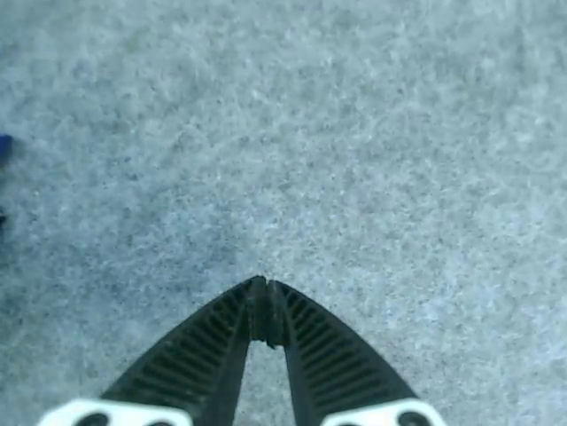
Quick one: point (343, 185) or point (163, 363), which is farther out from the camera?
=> I think point (343, 185).
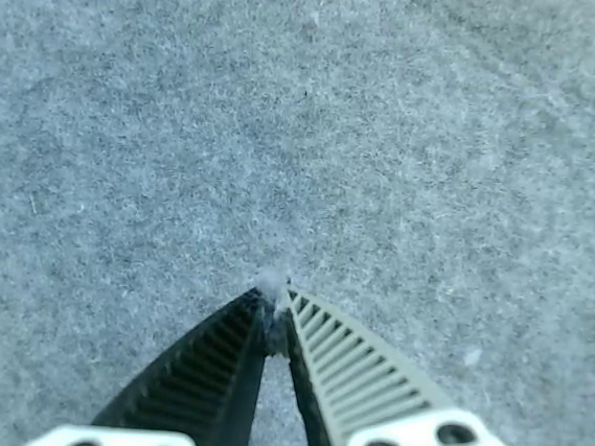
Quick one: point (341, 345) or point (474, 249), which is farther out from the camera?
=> I think point (474, 249).
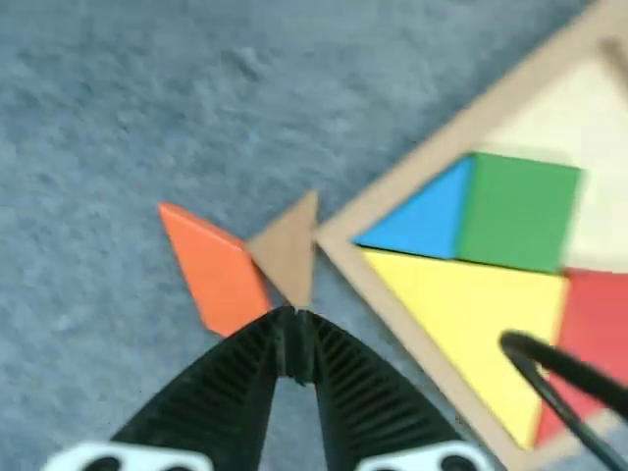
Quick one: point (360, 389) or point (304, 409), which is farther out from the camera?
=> I think point (304, 409).
